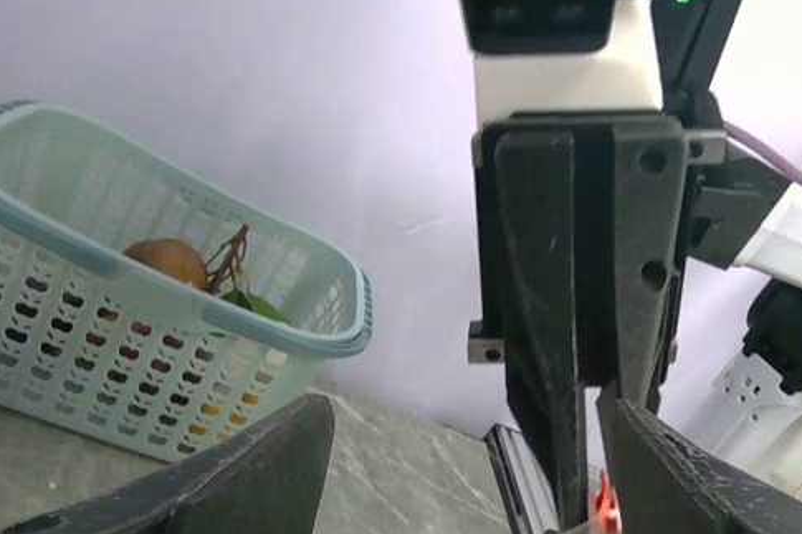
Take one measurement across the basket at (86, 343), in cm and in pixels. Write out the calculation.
Actual size ≈ 23.4 cm
Edges: (93, 436), (188, 175)
Size in the image = sqrt((188 - 93)^2 + (436 - 175)^2) = 278 px
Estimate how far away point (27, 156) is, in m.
0.49
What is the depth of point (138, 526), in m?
0.07
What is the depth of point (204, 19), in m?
0.59
